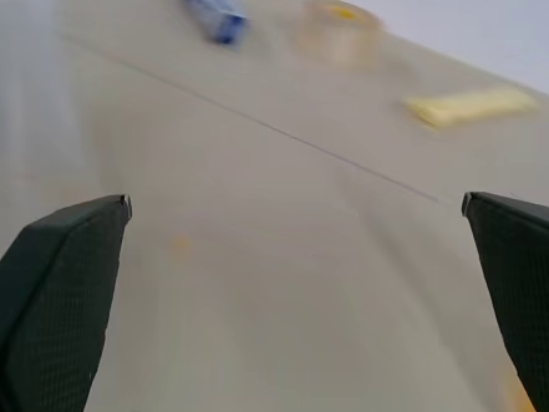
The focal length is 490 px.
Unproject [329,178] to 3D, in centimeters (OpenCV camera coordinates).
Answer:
(4.2, -2.1, 37.8)

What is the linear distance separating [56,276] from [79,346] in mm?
13

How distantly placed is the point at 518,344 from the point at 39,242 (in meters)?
0.08

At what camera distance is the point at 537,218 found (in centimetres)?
7.8

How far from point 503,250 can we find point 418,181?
0.33 m

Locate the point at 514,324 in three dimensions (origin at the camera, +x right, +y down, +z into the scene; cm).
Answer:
(4.0, 2.0, 8.3)

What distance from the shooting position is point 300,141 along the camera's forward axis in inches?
16.23

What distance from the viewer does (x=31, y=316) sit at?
0.199 ft

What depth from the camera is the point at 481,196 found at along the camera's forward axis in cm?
9.8

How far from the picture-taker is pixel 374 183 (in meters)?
0.39

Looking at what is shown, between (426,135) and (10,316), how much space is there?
0.47 metres

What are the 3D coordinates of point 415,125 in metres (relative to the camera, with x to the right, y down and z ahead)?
(0.141, -0.082, 0.491)

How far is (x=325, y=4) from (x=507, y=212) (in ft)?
1.87

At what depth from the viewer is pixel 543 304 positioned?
0.07 m

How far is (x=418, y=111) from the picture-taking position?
503mm

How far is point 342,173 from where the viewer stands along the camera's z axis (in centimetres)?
38.9

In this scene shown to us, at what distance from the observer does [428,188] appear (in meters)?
0.40
